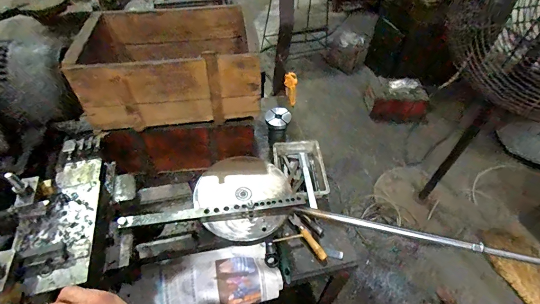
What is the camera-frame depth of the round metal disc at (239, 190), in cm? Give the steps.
Edges: (192, 194), (291, 194)
Actual size parallel to the image plane ≈ 19.4 cm
Size in the image = 291 − 192 = 99 px
Focal length ≈ 300 px
Distance = focal length × actual size / size in the image = 300 × 19.4 / 99 = 58.8 cm
